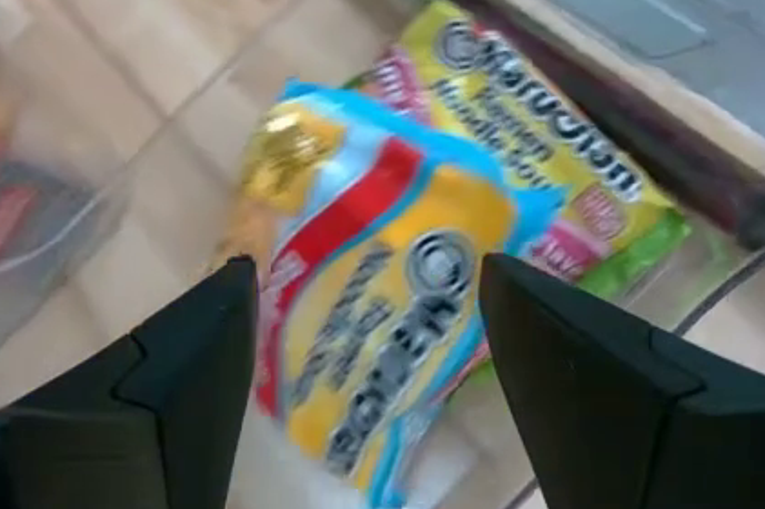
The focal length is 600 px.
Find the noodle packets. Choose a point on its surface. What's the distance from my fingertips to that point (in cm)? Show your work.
Where the fingertips would meet: pixel (383, 288), depth ≈ 10.9 cm
Noodle packets: pixel (429, 300), depth ≈ 18.9 cm
Ahead = object depth − fingertip depth = 18.9 − 10.9 = 8.0 cm
Right of the fingertips ≈ 2.2 cm
Down from the fingertips ≈ 1.8 cm
Straight-line distance = √(ahead² + right² + down²) = √(8.0² + 2.2² + 1.8²) = 8.5 cm
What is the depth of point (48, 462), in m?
0.041
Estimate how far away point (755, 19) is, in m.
0.249
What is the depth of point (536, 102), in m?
0.224
